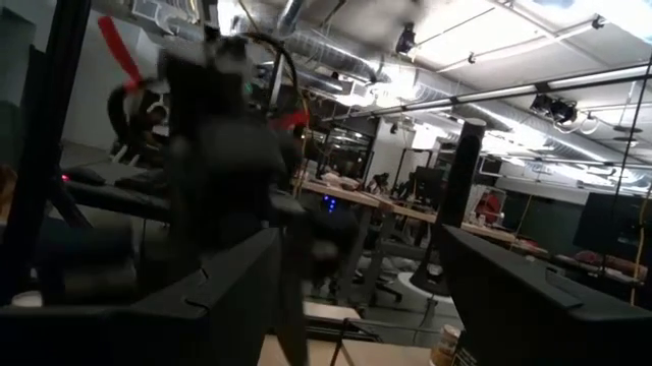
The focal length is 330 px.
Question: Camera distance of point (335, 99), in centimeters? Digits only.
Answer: 578.7

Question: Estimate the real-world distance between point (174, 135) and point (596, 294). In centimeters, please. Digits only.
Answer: 24.7

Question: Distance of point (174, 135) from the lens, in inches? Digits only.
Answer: 9.4

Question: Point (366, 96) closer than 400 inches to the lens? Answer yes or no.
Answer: yes

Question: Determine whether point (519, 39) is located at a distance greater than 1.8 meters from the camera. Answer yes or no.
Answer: yes

